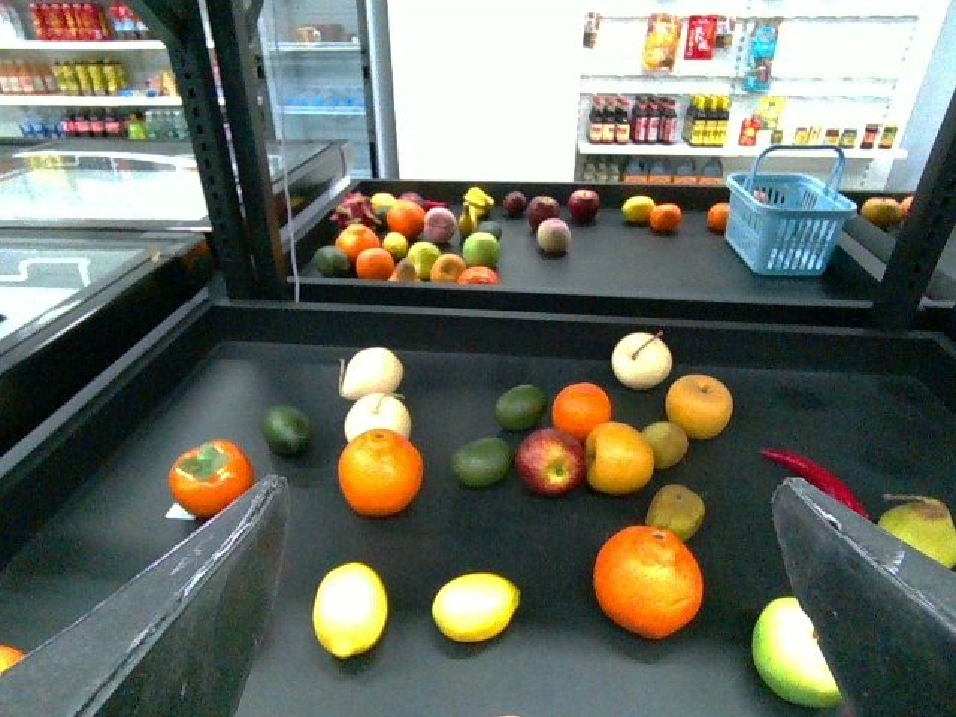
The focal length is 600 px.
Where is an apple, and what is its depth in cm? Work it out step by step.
Location: (551, 462)
Edge pixels: (549, 427), (549, 495)
Span in pixels = 495 - 427 = 68 px
Real span ≈ 8.2 cm
Distance from the camera = focal length * real span / span in pixels = 600 * 8.2 / 68 = 72.4 cm
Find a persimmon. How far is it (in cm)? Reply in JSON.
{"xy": [211, 475], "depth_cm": 67.2}
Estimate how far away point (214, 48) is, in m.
0.865
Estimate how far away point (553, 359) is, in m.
1.011
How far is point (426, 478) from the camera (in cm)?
75.3
